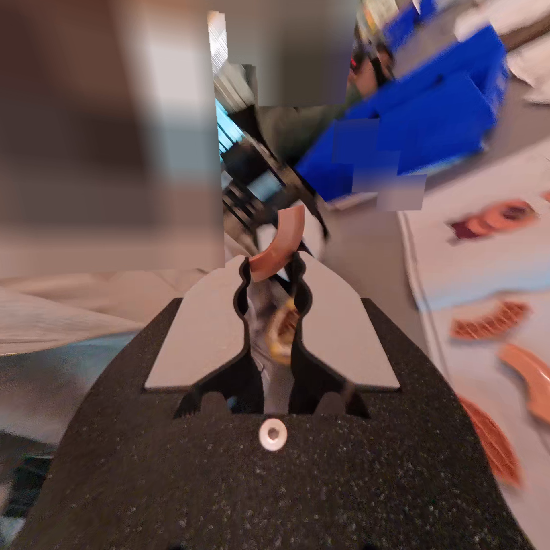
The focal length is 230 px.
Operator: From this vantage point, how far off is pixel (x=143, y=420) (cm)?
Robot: 5.5
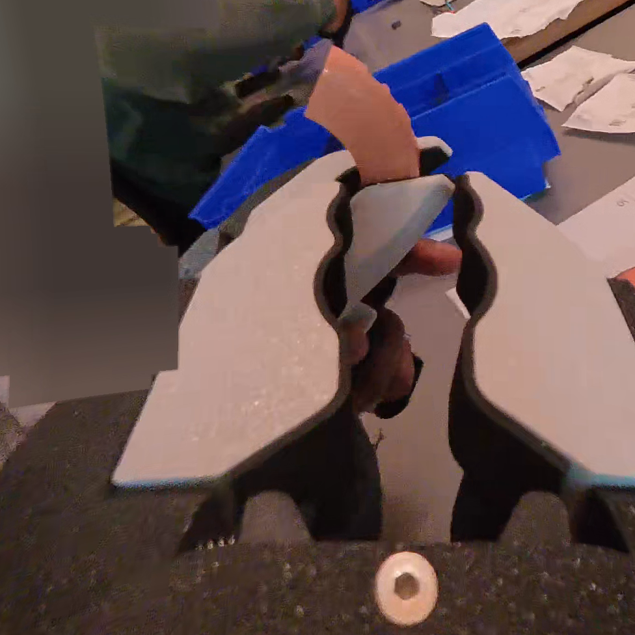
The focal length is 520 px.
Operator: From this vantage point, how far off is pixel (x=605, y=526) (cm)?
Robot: 6.0
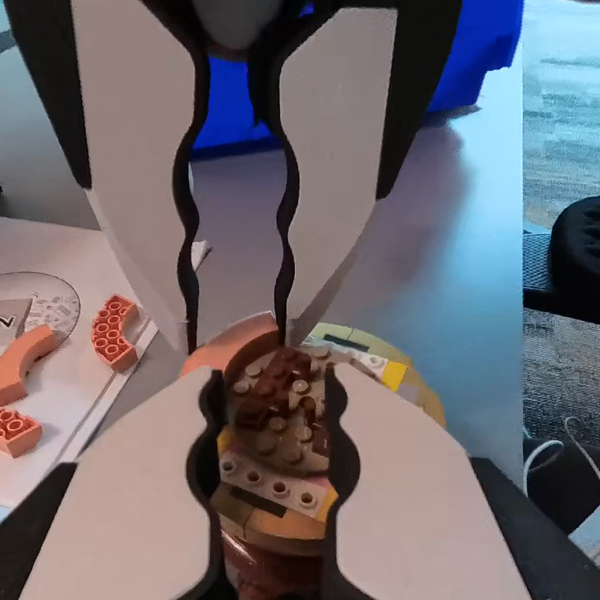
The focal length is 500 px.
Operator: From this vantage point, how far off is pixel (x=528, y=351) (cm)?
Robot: 123.3
